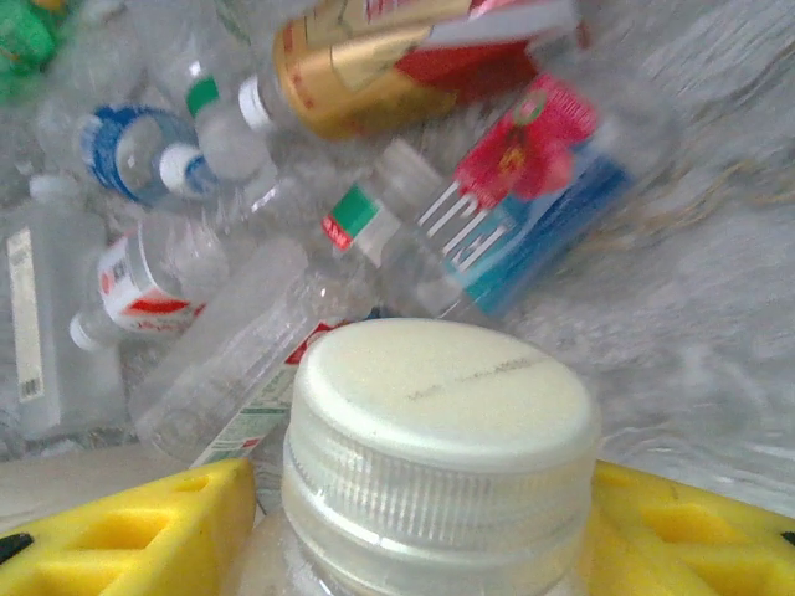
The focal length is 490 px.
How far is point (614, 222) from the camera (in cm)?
21.4
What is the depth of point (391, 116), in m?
0.237
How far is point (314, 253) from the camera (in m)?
0.236
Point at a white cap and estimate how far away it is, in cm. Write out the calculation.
Position in the image: (252, 108)
Opposite edges: (245, 81), (260, 129)
Size in the image = sqrt((260 - 245)^2 + (129 - 81)^2) = 50 px
Real size ≈ 2.8 cm
Depth = focal length * real size / size in the image = 490 * 2.8 / 50 = 27.4 cm
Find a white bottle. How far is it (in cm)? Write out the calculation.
Position in the image: (219, 391)
Opposite edges: (166, 454), (336, 257)
Size in the image = sqrt((336 - 166)^2 + (454 - 257)^2) = 260 px
Real size ≈ 13.1 cm
Depth = focal length * real size / size in the image = 490 * 13.1 / 260 = 24.7 cm
